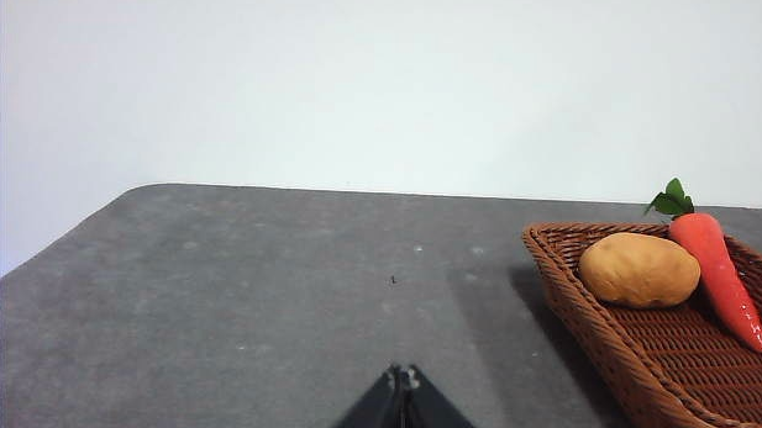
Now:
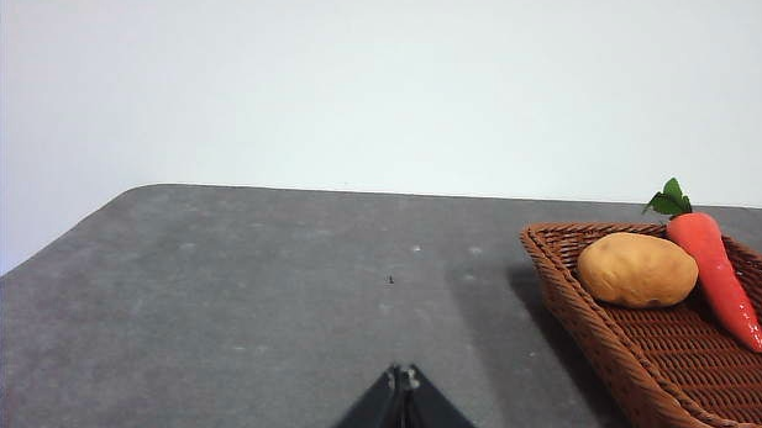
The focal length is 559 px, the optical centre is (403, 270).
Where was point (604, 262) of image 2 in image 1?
[606, 262]
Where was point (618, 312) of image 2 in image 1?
[620, 312]
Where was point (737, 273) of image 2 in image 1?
[740, 273]
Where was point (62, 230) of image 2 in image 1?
[64, 229]
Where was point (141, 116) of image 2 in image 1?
[143, 116]
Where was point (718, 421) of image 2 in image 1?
[720, 420]
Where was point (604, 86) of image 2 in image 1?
[606, 87]
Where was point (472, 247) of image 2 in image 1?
[474, 247]
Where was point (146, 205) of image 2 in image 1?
[148, 205]
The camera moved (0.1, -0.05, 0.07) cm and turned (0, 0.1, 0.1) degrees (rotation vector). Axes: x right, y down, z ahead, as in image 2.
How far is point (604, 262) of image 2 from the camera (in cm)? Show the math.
Same point in image 1: (606, 262)
Lens distortion: small
Corrected for the turn = (606, 262) rotated by (0, -0.1, -0.1) degrees = (605, 262)
Parallax in x = 605 - 604 = 1 px, too small to triangulate
Depth by eye ~ 45.4 cm
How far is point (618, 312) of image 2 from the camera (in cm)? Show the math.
Same point in image 1: (620, 312)
Lens distortion: small
Corrected for the turn = (620, 312) rotated by (0, -0.1, -0.1) degrees = (619, 312)
Parallax in x = 619 - 618 = 1 px, too small to triangulate
Depth by eye ~ 46.4 cm
